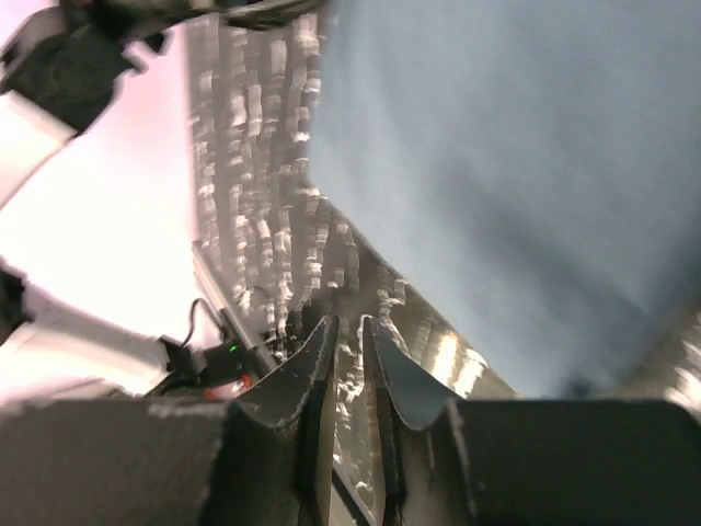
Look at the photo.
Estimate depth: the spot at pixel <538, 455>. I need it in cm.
3.1 cm
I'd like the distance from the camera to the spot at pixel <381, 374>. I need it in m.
0.094 m
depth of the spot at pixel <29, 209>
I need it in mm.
688 mm
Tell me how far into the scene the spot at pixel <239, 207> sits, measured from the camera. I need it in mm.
565 mm
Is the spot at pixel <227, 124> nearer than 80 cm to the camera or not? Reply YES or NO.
YES
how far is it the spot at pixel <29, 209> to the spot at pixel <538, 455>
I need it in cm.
85.9 cm
